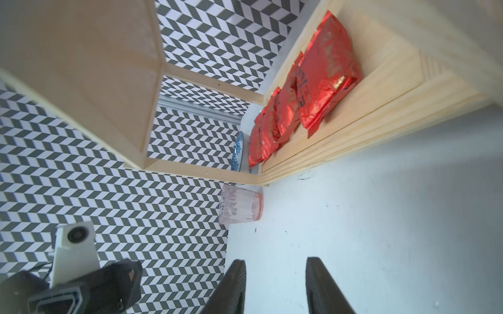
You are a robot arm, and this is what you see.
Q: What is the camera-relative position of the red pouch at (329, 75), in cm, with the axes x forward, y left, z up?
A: (13.2, -5.0, 6.2)
